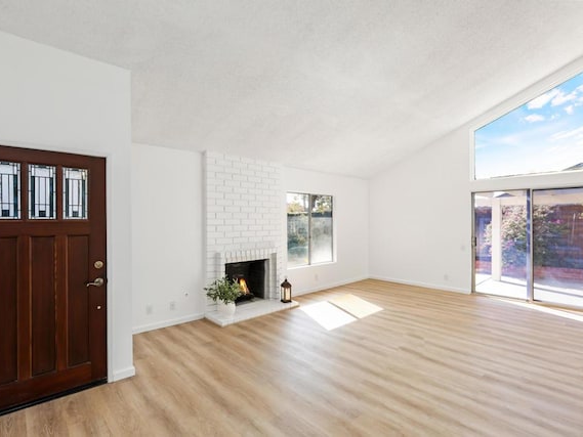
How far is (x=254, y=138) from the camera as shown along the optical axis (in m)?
4.46

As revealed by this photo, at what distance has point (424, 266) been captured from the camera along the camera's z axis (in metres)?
6.70

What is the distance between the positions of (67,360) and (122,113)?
7.36ft

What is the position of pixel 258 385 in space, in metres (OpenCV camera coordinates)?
(-0.29, 1.47, 2.64)

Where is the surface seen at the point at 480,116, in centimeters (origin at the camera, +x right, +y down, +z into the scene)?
(362, -198, 595)

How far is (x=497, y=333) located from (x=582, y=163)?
10.8ft

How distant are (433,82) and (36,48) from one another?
4435mm

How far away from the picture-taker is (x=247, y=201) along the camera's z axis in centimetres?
497

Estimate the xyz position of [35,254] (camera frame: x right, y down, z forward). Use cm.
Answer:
(-207, 29, 234)

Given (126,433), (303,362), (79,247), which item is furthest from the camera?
(303,362)

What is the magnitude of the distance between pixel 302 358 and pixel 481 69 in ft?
14.4

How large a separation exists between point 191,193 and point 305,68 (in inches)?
91.2

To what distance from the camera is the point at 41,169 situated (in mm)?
2379

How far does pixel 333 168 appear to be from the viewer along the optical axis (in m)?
6.34

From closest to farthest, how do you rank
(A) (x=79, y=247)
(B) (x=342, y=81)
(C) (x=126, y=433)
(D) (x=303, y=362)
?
(C) (x=126, y=433), (A) (x=79, y=247), (D) (x=303, y=362), (B) (x=342, y=81)

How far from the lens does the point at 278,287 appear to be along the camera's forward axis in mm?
5311

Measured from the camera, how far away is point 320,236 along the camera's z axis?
21.2 ft

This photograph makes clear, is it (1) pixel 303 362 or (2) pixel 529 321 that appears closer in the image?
(1) pixel 303 362

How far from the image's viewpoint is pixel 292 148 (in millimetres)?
5047

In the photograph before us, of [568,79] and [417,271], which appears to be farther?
[417,271]

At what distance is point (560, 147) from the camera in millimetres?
5211

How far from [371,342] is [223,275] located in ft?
7.43

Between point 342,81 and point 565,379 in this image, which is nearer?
point 565,379
